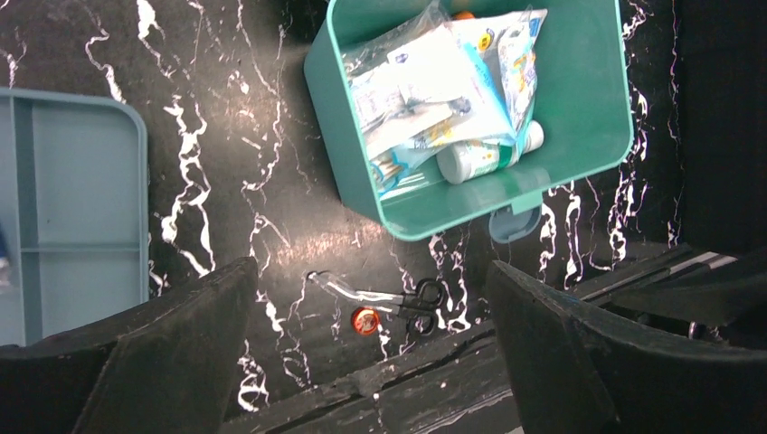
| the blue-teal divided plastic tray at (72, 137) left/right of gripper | Left. |
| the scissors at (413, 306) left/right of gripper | Right. |
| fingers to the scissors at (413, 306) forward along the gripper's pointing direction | 10.6 cm. |
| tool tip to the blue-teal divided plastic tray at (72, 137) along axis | 14.8 cm. |
